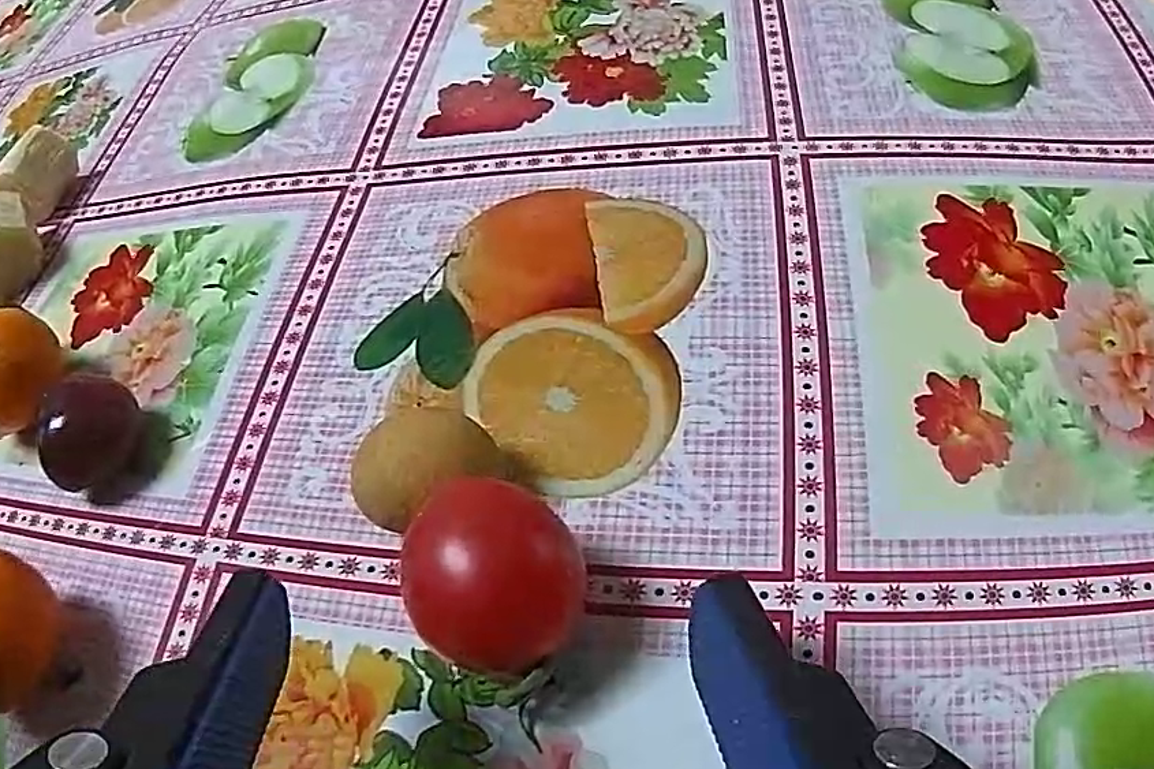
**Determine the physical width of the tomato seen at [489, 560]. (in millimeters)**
Close to 29 millimeters.

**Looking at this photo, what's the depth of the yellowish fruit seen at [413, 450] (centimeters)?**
Roughly 15.4 centimeters.

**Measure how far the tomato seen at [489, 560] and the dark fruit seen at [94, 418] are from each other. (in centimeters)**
Somewhere around 11.3 centimeters.

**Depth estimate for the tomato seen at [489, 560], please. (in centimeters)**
Close to 12.6 centimeters.

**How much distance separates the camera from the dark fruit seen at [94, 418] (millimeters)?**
Around 186 millimeters.

